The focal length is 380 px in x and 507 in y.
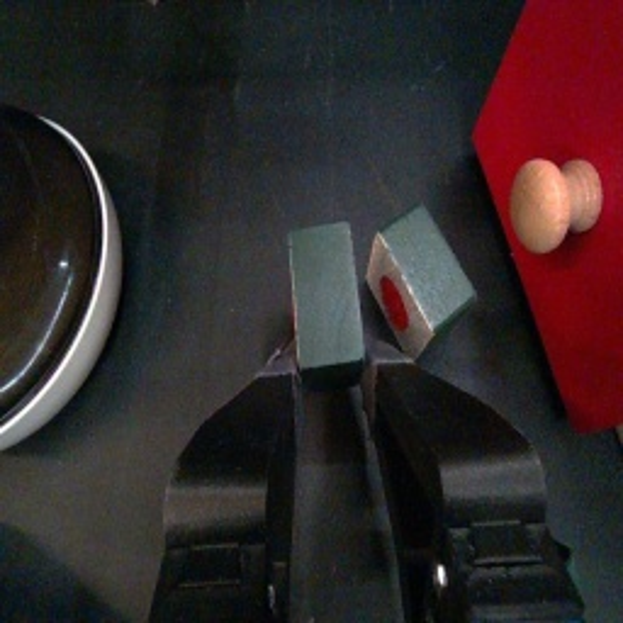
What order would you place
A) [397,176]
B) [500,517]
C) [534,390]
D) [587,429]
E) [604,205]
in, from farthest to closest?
[397,176] → [534,390] → [587,429] → [604,205] → [500,517]

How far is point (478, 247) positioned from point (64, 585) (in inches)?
8.09

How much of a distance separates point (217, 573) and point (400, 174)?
0.533 ft

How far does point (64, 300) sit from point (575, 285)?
188 mm

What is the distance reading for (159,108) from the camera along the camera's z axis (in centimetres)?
20.6

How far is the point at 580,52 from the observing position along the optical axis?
11.6 centimetres

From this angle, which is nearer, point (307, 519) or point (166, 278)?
point (307, 519)

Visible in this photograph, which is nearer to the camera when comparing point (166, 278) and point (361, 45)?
point (166, 278)

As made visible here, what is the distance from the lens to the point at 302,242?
125mm

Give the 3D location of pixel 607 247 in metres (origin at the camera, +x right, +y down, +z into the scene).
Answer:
(0.092, -0.015, 0.118)

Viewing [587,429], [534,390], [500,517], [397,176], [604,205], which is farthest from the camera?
[397,176]

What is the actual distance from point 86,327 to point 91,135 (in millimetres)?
101

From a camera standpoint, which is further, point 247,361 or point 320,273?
point 247,361

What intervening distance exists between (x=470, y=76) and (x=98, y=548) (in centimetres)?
24.6

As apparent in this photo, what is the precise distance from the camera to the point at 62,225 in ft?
0.494

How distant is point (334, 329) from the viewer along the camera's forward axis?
118 millimetres

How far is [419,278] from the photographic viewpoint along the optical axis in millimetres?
138

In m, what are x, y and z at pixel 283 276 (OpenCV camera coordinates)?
(-0.014, -0.012, 0.179)

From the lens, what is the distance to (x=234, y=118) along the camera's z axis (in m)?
0.203

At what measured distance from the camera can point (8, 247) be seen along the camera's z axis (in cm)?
14.5

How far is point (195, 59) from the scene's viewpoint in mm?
215

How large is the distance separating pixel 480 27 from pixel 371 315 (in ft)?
0.483

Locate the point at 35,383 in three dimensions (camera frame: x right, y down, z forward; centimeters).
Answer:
(-10.1, 2.0, 13.8)
